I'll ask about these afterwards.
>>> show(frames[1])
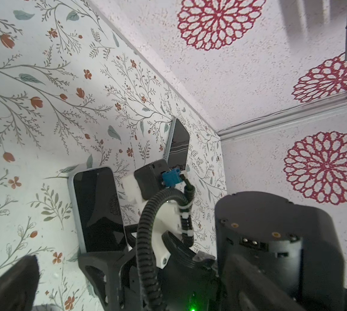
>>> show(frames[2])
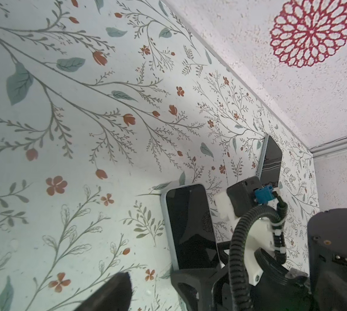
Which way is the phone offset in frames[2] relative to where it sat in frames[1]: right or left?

right

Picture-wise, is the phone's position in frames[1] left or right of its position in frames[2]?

left

